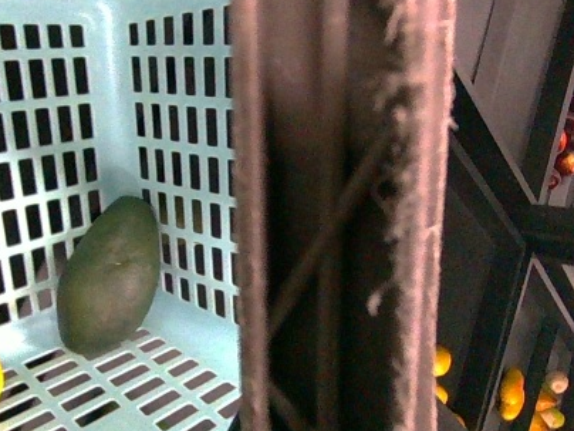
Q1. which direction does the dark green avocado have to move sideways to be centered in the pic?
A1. Right.

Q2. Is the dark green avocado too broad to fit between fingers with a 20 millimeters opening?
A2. Yes.

